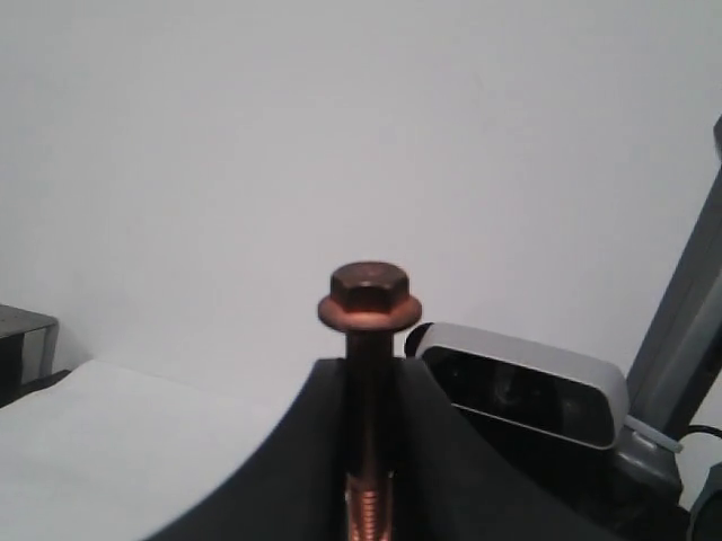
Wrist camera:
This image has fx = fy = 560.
Find the depth of the spot at 266,311. 70.6 centimetres
From this vantage point, how far off is the spot at 222,275? 70.9 centimetres
which is deeper the spot at 225,462 or the spot at 665,269 the spot at 665,269
Depth to the spot at 581,191, please. 65.9 centimetres
